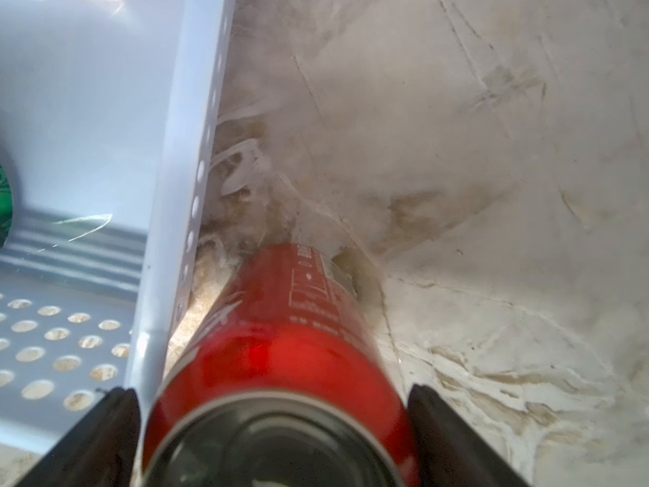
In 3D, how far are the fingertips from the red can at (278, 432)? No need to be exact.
3 centimeters
